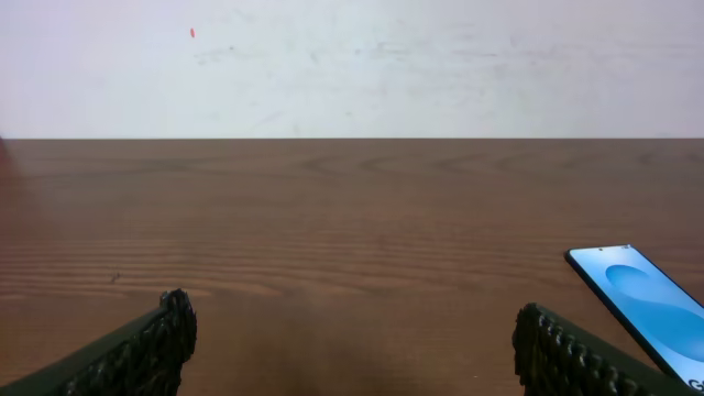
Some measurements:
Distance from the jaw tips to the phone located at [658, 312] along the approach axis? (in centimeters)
15.3 cm
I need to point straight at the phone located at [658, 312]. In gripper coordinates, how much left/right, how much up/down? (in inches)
10.0 in to the right, 5.7 in down
